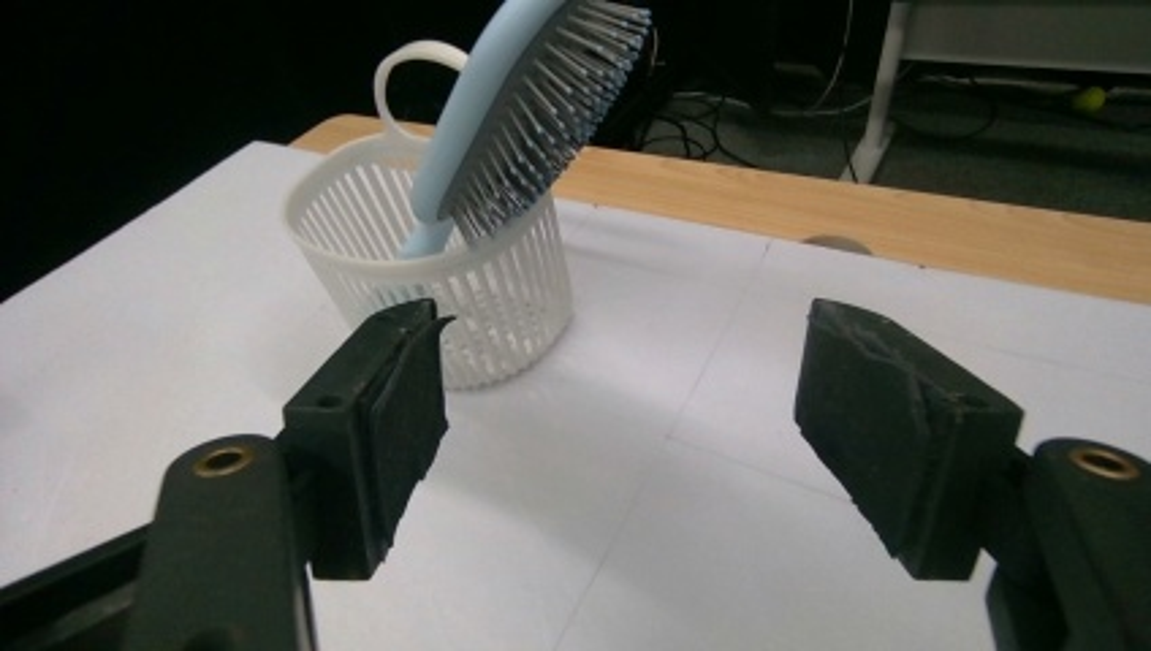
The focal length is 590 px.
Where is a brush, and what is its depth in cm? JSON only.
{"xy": [557, 47], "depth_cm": 18.2}
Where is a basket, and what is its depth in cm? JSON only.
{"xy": [498, 283], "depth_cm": 25.6}
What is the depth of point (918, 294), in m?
0.298
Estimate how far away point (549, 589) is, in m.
0.226
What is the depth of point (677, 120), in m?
1.811
